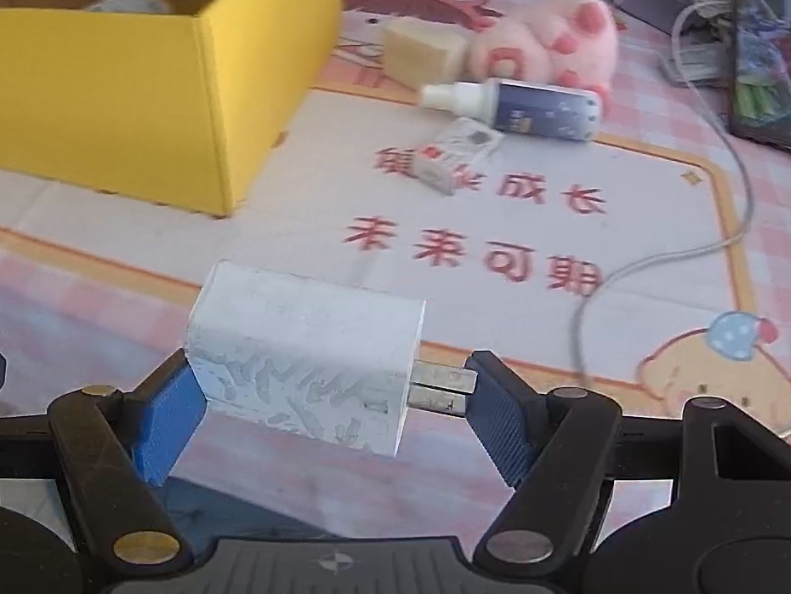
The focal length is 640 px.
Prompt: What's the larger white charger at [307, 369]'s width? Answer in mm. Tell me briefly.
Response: 46 millimeters wide.

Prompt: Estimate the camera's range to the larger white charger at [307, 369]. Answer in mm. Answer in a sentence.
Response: I'd say 120 millimeters.

